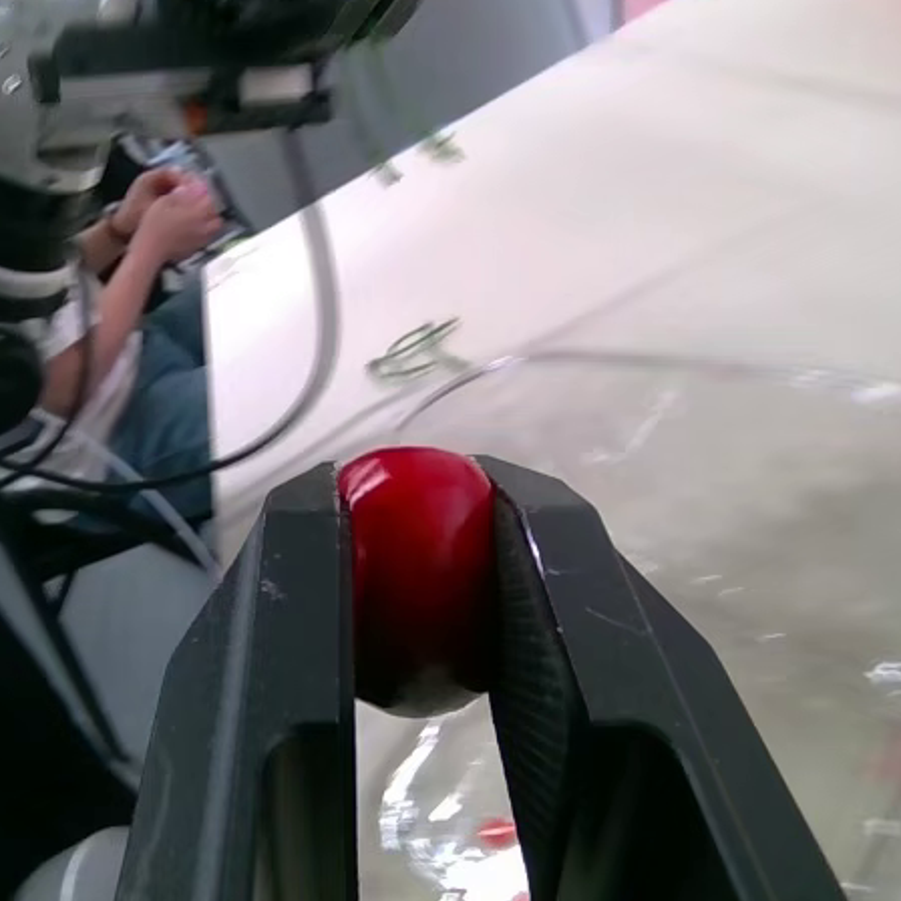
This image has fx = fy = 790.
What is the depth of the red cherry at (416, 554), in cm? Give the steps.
Physical span ≈ 2.9 cm
Endpoints: (416, 449), (416, 714)
Span in pixels = 714 - 449 = 265 px
Depth = focal length × physical span / span in pixels = 790 × 2.9 / 265 = 8.6 cm
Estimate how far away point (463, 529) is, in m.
0.081
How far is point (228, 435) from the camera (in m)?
0.456
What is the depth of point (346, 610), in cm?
6.5
